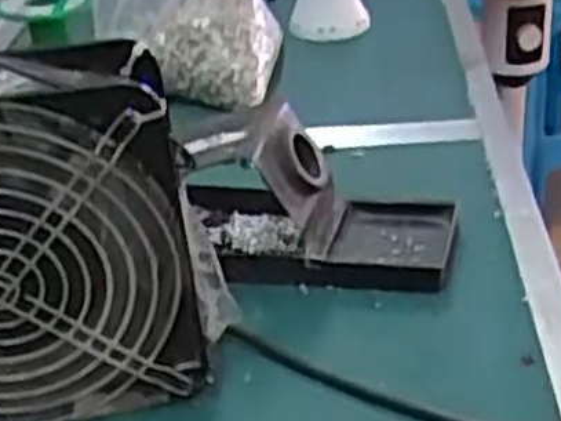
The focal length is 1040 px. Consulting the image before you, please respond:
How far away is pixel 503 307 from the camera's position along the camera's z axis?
1.634 ft

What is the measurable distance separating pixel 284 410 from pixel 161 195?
10.8cm

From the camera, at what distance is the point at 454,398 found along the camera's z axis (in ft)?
1.445

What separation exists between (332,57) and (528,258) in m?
0.505

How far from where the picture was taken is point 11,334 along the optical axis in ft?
1.401

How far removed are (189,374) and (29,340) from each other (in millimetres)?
68

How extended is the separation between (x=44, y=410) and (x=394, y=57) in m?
0.678

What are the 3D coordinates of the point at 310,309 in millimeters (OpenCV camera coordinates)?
(16, 49, 511)

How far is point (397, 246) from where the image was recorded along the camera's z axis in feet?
1.789

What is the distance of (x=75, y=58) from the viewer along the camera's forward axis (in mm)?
424

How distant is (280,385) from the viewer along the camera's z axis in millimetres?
460

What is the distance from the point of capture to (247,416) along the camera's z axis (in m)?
0.444

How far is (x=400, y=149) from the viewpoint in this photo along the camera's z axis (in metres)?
0.654

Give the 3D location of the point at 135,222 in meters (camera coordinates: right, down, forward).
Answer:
(-0.055, 0.005, 0.414)

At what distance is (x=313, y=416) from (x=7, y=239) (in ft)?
0.465

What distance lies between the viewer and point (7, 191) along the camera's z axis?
0.401 metres

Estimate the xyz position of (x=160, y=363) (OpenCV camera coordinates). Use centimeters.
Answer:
(-5.0, 6.5, 44.5)
